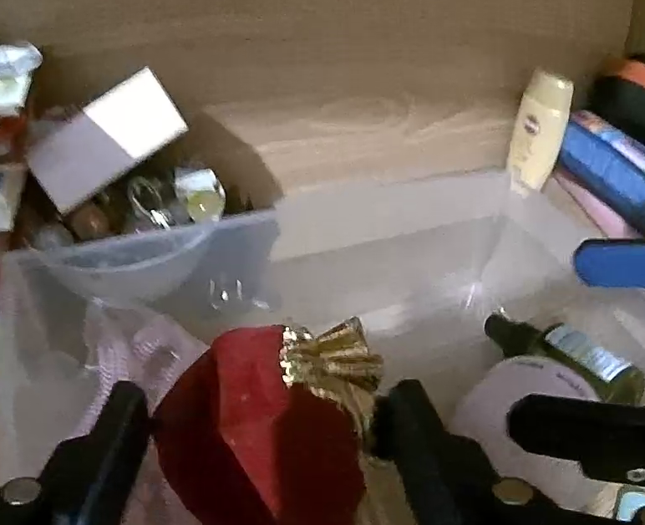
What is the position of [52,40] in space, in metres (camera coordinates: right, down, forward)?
(-0.142, -0.120, 0.229)

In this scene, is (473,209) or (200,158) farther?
(200,158)

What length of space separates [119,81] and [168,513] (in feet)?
0.75

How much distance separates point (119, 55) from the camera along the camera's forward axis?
0.25 metres

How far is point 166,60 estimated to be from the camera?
0.27 metres

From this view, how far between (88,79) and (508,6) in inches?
11.86

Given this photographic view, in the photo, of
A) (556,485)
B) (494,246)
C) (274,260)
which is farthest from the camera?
(494,246)

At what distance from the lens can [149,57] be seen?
10.27 inches

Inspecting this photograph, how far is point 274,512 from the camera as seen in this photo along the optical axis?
0.10 metres

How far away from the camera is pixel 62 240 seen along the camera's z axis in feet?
0.69

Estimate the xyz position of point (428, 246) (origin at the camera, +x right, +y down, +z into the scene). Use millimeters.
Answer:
(56, -9, 270)

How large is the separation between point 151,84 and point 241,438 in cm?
16.7

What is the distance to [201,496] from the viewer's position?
0.10 m

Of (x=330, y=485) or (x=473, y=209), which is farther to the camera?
(x=473, y=209)

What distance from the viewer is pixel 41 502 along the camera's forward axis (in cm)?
6.8

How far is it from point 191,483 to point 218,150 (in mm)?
246

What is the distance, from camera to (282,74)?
304 mm

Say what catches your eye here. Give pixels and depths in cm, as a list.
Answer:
- white box (111,140): 20.9 cm
- red velvet strawberry-shaped box (270,474): 9.8 cm
